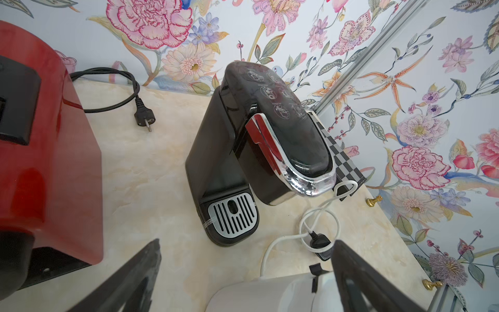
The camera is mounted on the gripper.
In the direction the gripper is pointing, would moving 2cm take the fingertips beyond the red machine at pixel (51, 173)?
no

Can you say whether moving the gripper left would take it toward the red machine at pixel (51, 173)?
yes

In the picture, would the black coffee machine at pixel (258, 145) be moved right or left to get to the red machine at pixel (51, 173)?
left

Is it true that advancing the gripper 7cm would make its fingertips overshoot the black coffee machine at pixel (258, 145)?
no

